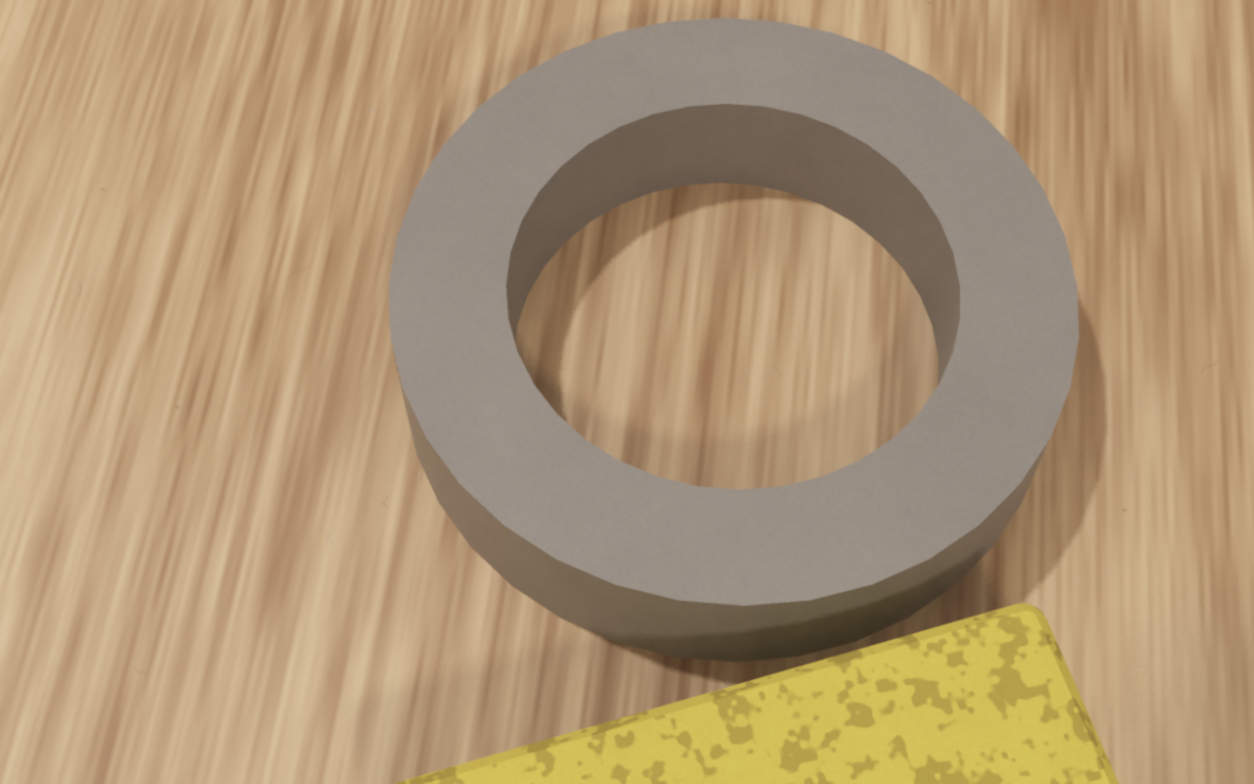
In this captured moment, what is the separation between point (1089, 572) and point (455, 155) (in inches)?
5.11

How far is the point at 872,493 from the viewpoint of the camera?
29.2cm

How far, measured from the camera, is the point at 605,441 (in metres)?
0.323

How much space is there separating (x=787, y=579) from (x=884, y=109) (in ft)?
0.304

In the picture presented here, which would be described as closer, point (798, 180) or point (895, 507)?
point (895, 507)

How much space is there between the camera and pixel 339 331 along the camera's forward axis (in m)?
0.334

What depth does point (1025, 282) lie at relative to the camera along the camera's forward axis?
31.1cm

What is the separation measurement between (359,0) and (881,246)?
11.6 centimetres

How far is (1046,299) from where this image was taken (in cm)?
30.9

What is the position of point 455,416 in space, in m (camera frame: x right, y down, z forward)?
(-0.028, 0.004, 0.298)

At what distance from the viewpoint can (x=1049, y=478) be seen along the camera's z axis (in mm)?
320

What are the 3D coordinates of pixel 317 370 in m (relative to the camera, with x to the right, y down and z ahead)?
(-0.055, -0.004, 0.330)

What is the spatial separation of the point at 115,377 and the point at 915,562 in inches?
5.70

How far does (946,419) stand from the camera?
29.8 centimetres

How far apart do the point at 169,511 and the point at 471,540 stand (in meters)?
0.053

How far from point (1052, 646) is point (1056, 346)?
0.055m

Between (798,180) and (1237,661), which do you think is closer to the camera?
(1237,661)

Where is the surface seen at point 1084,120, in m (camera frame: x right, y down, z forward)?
(0.088, -0.052, 0.357)

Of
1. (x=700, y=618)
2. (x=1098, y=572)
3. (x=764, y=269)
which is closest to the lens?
(x=700, y=618)

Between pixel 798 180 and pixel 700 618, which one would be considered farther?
pixel 798 180

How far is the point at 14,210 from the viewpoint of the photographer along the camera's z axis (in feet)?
1.135

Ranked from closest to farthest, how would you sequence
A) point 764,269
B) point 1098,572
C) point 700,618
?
point 700,618 < point 1098,572 < point 764,269

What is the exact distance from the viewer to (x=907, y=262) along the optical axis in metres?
0.337
